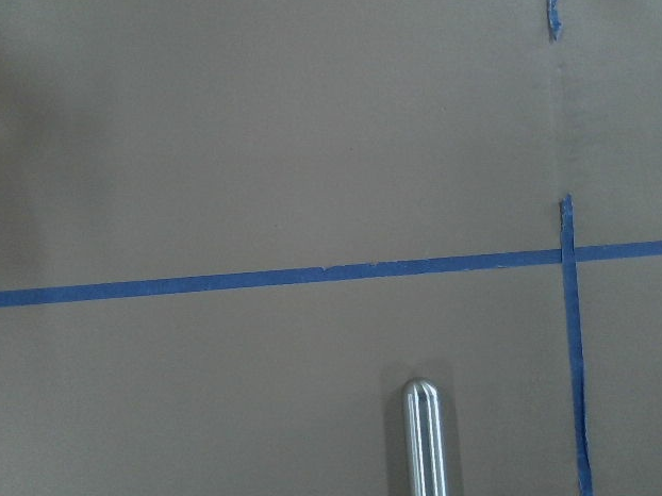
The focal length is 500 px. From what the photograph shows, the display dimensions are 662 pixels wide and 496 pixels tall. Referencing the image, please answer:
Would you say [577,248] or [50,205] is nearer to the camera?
[50,205]

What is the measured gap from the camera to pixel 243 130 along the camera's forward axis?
0.322 meters

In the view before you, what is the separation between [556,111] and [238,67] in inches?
8.48

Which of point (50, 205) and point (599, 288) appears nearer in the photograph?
point (50, 205)

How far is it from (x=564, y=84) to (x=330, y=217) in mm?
185

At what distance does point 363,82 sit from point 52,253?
22.8 centimetres

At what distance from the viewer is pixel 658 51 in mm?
346

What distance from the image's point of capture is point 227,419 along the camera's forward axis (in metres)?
0.318

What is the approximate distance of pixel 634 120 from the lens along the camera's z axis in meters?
0.343

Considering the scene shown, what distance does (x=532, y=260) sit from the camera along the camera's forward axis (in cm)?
33.6

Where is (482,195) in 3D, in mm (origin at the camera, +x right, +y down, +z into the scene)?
(102, -35, 334)

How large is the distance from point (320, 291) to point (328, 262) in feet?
0.064

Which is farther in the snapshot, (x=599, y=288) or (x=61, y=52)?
(x=599, y=288)

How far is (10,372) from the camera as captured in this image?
0.308m

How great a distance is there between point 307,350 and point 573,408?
0.186 m

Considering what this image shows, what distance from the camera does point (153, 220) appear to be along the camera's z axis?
0.317 metres

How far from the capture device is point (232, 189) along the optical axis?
321 millimetres

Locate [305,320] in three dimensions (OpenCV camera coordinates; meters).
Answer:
(-0.016, 0.048, 0.323)

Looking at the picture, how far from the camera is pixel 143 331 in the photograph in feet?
1.034

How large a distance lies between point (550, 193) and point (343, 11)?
0.185 m

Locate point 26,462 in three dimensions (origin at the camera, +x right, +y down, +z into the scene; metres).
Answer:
(-0.192, 0.135, 0.308)
